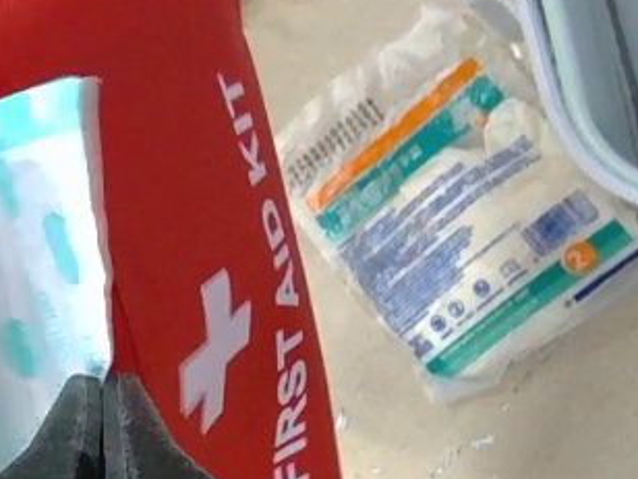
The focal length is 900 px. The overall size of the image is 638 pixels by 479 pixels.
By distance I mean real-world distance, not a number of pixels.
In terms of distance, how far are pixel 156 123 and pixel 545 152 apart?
196mm

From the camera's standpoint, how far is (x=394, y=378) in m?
0.351

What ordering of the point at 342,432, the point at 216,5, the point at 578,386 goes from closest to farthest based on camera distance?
1. the point at 216,5
2. the point at 578,386
3. the point at 342,432

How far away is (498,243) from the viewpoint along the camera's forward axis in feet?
1.067

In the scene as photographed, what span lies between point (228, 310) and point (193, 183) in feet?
0.092

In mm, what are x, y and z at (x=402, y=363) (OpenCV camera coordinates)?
(29, 47, 349)

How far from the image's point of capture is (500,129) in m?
0.340

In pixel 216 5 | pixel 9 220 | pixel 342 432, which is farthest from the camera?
pixel 342 432

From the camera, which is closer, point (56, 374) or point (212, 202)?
point (56, 374)

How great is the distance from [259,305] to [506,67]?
183mm

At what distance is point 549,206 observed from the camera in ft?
1.051

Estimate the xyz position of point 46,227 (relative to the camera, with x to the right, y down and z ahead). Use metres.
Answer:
(-0.042, -0.002, 0.136)

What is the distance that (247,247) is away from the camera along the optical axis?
0.187 m

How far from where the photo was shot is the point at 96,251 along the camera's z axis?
137 mm

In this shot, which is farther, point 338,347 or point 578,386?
point 338,347

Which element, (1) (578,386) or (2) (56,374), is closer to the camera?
(2) (56,374)

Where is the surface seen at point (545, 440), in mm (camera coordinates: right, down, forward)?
(74, 69, 325)

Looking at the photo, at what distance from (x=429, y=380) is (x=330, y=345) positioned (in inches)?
1.75

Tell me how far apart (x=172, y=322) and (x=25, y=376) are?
3.6 centimetres

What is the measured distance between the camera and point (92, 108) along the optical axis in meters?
0.135

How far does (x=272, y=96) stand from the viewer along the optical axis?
1.282ft

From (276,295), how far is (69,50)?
0.239 ft

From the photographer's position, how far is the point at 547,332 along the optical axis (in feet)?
1.044
